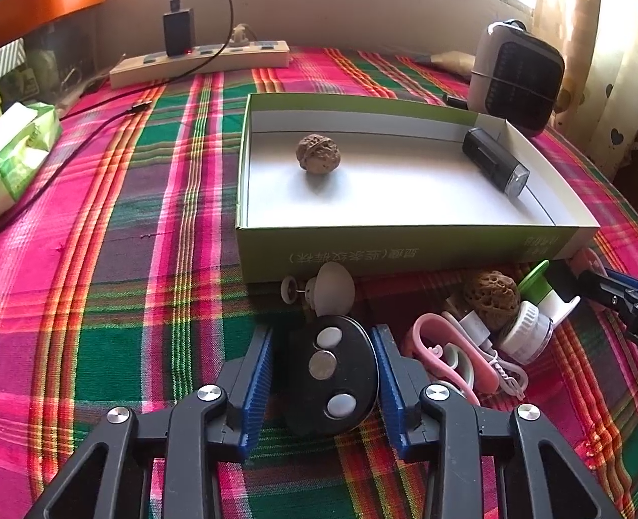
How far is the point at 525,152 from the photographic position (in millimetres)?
222

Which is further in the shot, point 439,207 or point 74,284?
point 439,207

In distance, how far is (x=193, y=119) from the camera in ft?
0.801

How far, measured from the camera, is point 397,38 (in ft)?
1.559

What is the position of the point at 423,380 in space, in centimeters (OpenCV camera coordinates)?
(3.1, 3.6, 8.3)

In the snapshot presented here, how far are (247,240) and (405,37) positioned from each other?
587mm

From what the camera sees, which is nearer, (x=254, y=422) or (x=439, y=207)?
(x=254, y=422)

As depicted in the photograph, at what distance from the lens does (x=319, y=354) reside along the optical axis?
0.103 m

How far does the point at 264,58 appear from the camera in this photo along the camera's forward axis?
1.123 feet

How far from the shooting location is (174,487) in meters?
0.045

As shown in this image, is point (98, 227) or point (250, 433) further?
point (98, 227)

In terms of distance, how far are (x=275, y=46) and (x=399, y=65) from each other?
0.218 m

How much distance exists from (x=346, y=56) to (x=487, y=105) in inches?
10.37

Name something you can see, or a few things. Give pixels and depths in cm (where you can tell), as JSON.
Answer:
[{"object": "black oval remote", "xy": [329, 376], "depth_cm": 9.7}, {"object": "white suction knob", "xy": [329, 287], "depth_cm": 12.3}, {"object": "power strip", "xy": [200, 62], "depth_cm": 32.5}, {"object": "walnut", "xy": [317, 153], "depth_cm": 18.3}, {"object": "black light", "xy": [496, 161], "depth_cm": 20.9}, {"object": "tissue pack", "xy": [3, 163]}]

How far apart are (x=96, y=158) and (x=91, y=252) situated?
11.1cm

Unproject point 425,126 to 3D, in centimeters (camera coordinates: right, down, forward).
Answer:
(9.3, -11.6, 24.2)

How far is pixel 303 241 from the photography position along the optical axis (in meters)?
0.124

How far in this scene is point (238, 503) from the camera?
3.34 inches
